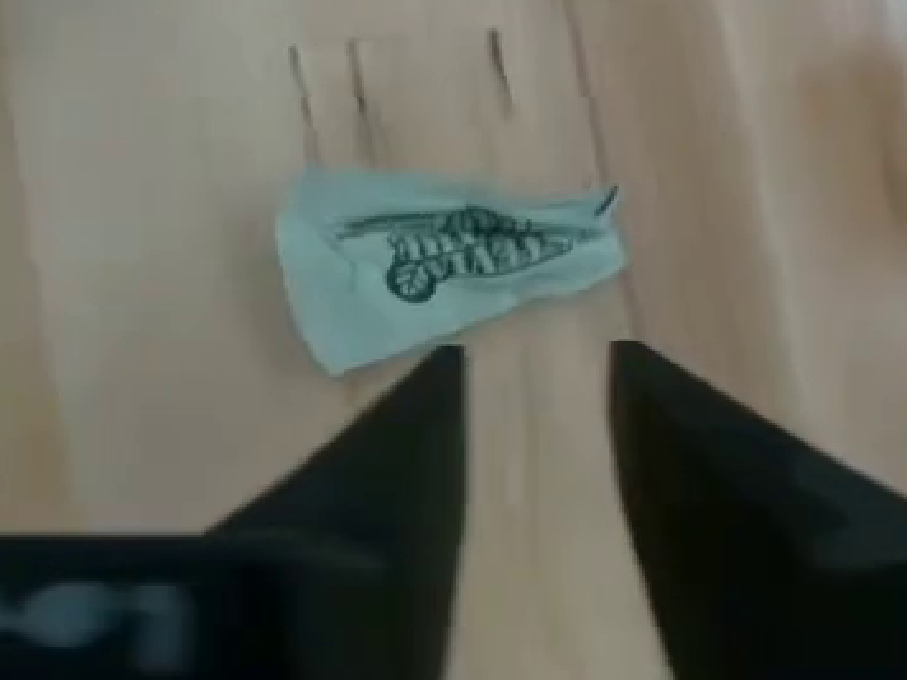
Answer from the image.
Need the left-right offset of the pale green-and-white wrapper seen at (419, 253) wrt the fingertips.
1.9 cm to the left

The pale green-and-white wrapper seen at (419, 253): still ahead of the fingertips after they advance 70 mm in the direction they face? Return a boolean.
false

